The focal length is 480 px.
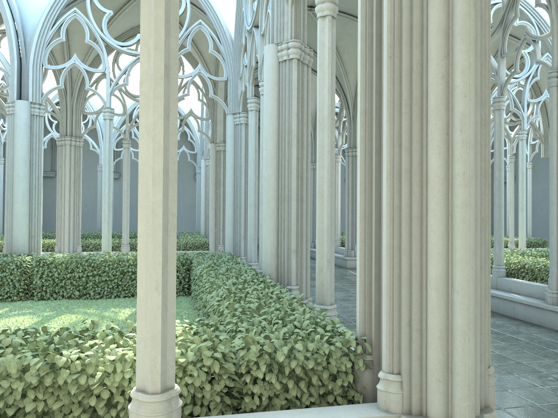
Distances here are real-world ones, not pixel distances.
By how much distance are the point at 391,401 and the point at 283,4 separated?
5.40 metres

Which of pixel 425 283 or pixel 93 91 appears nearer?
pixel 425 283

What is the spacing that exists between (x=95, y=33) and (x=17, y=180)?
11.7 ft

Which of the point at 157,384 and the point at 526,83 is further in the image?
the point at 526,83

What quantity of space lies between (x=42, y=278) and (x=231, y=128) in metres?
5.03

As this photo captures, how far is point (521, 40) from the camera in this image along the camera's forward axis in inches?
347

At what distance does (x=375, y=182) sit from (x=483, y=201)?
0.67 meters

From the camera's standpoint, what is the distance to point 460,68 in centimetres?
266

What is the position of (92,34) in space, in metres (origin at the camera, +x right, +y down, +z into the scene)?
(-5.37, -5.06, 13.95)

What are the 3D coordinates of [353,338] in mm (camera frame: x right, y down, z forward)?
(504, 871, 3254)

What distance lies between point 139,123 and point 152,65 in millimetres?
312

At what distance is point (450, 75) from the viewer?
8.95 feet

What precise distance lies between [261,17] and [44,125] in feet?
69.4

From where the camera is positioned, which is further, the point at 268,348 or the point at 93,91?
the point at 93,91

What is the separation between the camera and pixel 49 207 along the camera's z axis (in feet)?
86.2

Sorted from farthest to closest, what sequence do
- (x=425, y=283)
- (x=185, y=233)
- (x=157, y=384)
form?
(x=185, y=233), (x=425, y=283), (x=157, y=384)

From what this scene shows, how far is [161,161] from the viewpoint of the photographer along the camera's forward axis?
2.51 metres

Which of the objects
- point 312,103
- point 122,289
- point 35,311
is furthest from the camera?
point 312,103

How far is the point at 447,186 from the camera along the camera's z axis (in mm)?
2718

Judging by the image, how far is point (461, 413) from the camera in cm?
263

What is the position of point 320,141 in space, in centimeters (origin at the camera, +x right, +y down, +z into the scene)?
(43, -70, 505)

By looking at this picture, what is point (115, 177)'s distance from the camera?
26.8 metres

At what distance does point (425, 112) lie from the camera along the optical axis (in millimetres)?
2772
